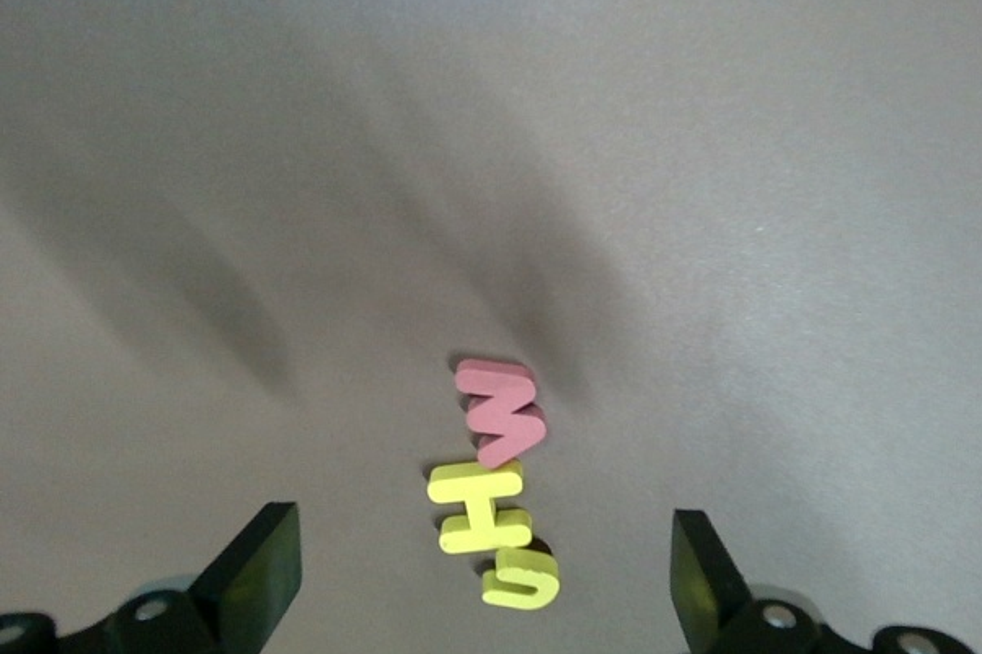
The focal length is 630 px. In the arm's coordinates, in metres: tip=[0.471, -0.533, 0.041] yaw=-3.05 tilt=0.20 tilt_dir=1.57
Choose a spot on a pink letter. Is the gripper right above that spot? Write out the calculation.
Pink letter: at (501, 413)
Going straight down, the gripper lands at: (496, 462)
Error right in the picture ≈ 0.003 m
Error up in the picture ≈ 0.017 m
Picture right, in the arm's axes = (cos(yaw), sin(yaw)) = (cos(-3.05), sin(-3.05)) = (-0.996, -0.091)
Picture up, in the arm's axes = (-sin(yaw), cos(yaw)) = (0.091, -0.996)
Move = error right × picture right + error up × picture up = 0.003 × (-0.996, -0.091) + 0.017 × (0.091, -0.996) = (-0.001, -0.017) m
New position = tip + move = (0.471, -0.533) + (-0.001, -0.017) = (0.470, -0.550) m
Distance to move = √((-0.001)² + (-0.017)²) = 0.017 m
Lined up (within 0.02 m)? 0.017 < 0.02, so yes
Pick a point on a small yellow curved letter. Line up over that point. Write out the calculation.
Small yellow curved letter: at (522, 574)
Going straight down, the gripper lands at: (496, 462)
Error right in the picture ≈ 0.007 m
Error up in the picture ≈ -0.042 m
Picture right, in the arm's axes = (cos(yaw), sin(yaw)) = (cos(-3.05), sin(-3.05)) = (-0.996, -0.091)
Picture up, in the arm's axes = (-sin(yaw), cos(yaw)) = (0.091, -0.996)
Move = error right × picture right + error up × picture up = 0.007 × (-0.996, -0.091) + (-0.042) × (0.091, -0.996) = (-0.011, 0.041) m
New position = tip + move = (0.471, -0.533) + (-0.011, 0.041) = (0.460, -0.492) m
Distance to move = √((-0.011)² + 0.041²) = 0.042 m
Already lined up (within 0.02 m)? 0.042 ≥ 0.02, so no
